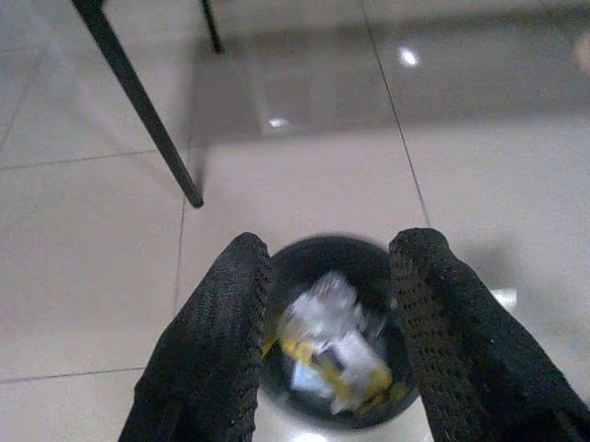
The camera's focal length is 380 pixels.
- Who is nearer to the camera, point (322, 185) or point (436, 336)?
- Point (436, 336).
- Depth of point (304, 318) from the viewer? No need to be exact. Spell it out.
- Six hundred five millimetres.
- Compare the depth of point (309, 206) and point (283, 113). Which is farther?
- Point (283, 113).
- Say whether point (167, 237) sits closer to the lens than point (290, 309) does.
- No.
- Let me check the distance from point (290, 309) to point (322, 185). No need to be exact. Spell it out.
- Three hundred thirty-four millimetres.
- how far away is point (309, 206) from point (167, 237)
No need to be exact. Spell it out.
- Three hundred thirteen millimetres.
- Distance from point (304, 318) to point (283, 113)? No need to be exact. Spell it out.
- Five hundred seventy-one millimetres.
